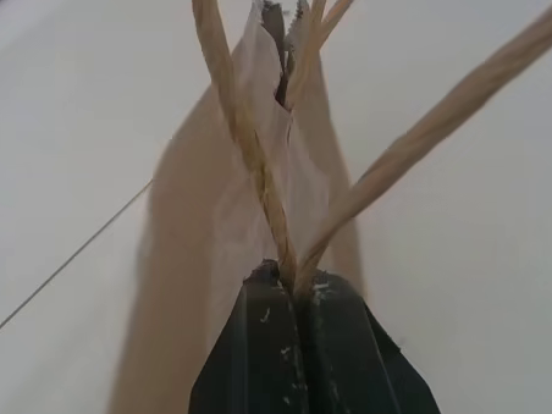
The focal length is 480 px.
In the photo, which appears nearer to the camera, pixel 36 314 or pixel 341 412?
pixel 341 412

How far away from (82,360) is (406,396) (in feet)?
0.683

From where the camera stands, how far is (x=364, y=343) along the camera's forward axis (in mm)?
66

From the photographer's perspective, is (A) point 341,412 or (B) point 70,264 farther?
(B) point 70,264

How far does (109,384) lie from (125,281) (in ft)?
0.179

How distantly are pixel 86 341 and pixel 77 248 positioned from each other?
0.184ft

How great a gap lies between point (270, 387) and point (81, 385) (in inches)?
7.80

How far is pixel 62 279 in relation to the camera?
0.254 meters

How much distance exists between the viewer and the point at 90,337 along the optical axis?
235 mm

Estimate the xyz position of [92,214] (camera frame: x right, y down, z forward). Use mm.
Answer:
(-107, 4, 275)

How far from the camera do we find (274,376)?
60 millimetres

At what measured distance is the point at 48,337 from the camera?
0.773 feet

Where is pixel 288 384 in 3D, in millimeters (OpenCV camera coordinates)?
(2, 22, 60)

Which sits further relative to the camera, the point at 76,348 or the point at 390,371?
the point at 76,348

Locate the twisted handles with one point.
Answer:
[237,128]

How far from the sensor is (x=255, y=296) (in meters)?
0.075

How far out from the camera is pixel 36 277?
0.836 feet

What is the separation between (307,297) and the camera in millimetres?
75
